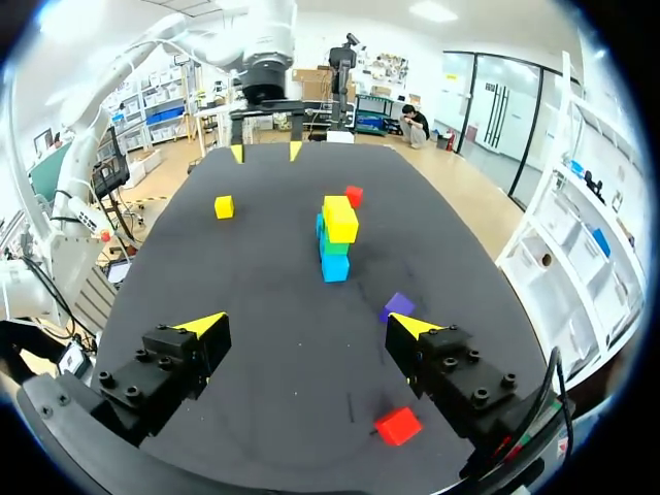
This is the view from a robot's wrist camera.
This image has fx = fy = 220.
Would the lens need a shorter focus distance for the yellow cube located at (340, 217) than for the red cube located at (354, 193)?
yes
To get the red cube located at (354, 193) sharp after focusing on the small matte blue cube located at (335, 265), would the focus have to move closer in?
no
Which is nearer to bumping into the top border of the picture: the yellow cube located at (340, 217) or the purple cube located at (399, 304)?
the yellow cube
